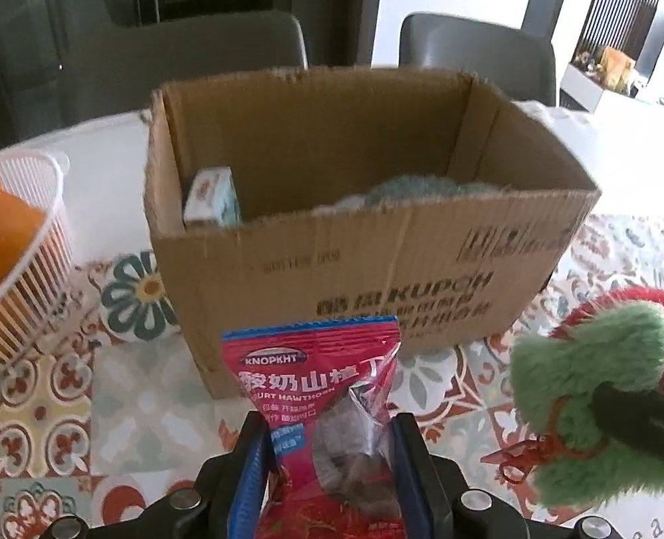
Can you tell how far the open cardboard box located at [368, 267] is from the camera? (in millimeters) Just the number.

186

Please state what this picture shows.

The picture shows a gripper holding a shiny packaged item in front of a carton on a patterned tabletop.

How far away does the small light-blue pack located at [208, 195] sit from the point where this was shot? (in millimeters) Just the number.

259

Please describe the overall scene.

A black gripper holds a red and pink packet with a clear window above a table with a colourful tile-patterned covering. Behind the packet stands an open cardboard box containing a few items, with a pale slotted basket on the left and a fuzzy green and red object on the right. Dark grey chairs stand on the far side of the table.

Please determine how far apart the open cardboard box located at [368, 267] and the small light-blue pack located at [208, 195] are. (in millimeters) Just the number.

132

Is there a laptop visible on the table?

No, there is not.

